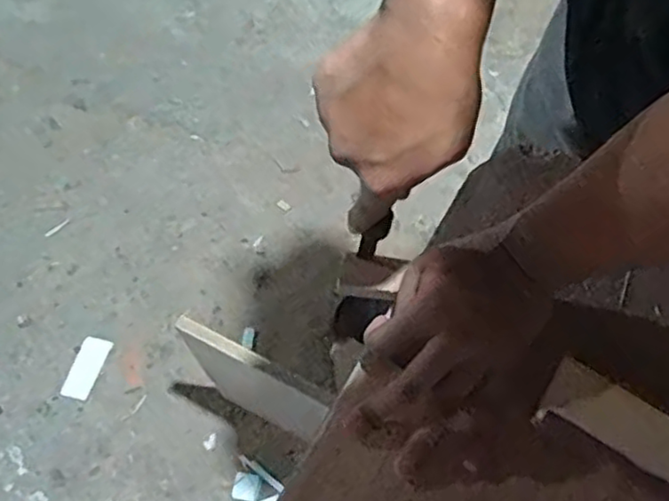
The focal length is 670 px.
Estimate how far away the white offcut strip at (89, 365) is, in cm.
122.2
